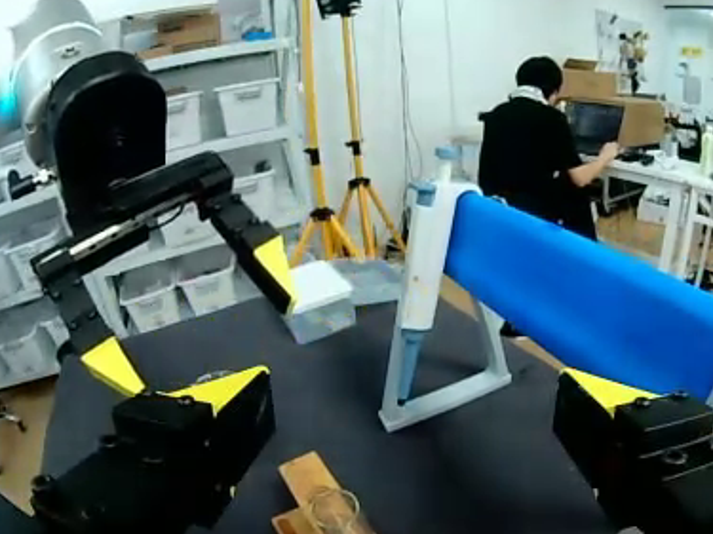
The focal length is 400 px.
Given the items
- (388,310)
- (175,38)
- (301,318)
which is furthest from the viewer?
(175,38)

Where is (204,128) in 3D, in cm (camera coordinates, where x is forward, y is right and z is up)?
(182.1, -77.9, 66.7)

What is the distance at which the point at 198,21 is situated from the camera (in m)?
1.597

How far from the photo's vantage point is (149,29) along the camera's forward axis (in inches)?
62.77

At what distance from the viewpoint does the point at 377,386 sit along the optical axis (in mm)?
495

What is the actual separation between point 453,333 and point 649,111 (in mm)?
3267

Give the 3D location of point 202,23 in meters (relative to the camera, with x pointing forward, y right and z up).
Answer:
(1.603, -0.805, 1.153)

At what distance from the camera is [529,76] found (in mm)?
1420

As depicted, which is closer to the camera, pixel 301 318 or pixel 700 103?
pixel 301 318

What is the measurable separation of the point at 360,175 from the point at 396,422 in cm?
180.5

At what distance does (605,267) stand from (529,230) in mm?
59

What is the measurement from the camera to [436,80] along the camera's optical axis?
255.1cm

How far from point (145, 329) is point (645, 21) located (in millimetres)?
5876

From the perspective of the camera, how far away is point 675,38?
352.6 cm

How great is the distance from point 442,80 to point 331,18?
924mm

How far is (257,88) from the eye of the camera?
1.624m

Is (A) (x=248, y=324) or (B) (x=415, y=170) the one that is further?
(B) (x=415, y=170)

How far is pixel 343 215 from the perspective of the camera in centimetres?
224.4

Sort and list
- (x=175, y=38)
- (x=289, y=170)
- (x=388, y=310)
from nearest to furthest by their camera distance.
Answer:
(x=388, y=310) < (x=175, y=38) < (x=289, y=170)

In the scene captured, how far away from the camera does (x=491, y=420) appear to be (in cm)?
40.7

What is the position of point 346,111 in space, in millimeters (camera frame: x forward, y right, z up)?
(2343, -77, 953)

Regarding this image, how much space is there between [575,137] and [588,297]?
6.828 ft

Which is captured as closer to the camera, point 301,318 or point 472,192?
point 472,192
